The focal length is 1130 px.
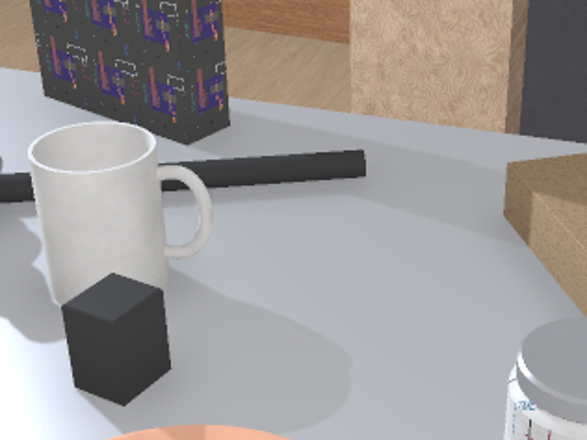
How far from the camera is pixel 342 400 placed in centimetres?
72.1

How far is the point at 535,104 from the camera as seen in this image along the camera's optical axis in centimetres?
231.1

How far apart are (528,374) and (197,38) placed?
586mm

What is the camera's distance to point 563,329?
1.903ft

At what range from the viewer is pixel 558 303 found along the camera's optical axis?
2.659 ft

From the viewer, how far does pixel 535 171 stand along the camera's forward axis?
2.920ft

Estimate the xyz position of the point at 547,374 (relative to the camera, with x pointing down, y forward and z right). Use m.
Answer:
(0.076, 0.546, 0.125)

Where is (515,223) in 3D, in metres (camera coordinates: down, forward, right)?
(0.003, 0.905, 0.180)

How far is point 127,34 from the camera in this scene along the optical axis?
1066mm

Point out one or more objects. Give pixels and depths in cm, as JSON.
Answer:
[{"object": "block", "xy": [117, 338], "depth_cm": 70.1}, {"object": "mug", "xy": [106, 207], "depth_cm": 78.5}]

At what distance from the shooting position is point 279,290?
0.841 m

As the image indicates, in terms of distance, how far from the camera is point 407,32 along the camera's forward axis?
1983 millimetres
